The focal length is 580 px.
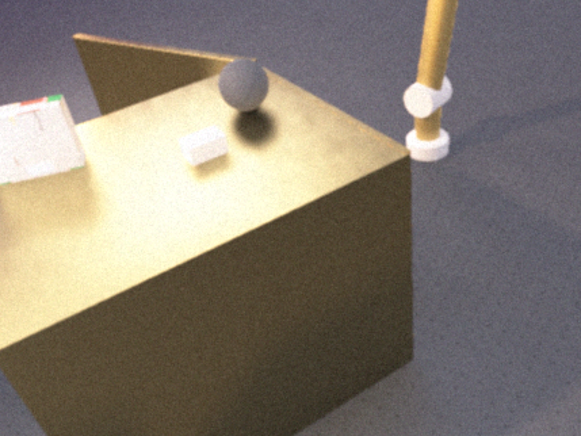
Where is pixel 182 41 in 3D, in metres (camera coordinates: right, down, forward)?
(-0.331, -0.541, 1.792)

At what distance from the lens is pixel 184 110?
0.688m

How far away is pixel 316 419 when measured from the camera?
0.671 metres

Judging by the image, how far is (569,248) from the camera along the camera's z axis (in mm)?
844

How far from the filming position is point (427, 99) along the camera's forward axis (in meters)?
0.999

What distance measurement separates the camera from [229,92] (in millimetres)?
631

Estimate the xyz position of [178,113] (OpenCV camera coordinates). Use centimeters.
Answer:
(-13.1, -12.3, 68.4)

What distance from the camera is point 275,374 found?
23.34 inches

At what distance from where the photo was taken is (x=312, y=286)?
1.835ft

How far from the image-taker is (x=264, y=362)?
0.575 meters

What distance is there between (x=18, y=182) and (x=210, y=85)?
0.844 feet

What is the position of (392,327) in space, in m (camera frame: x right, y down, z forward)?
(0.117, 0.125, 0.665)

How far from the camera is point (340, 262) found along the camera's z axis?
0.565 m
